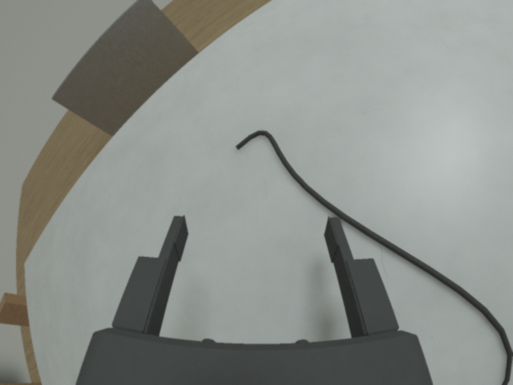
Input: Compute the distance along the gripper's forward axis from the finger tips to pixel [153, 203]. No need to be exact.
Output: About 12 centimetres along the axis.
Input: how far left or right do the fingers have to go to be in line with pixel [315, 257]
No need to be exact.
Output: It comes to 5 centimetres to the right.
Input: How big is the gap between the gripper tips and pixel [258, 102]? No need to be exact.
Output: The fingertips are 17 centimetres from pixel [258, 102].
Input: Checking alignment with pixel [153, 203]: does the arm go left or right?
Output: Going by the photo, left.
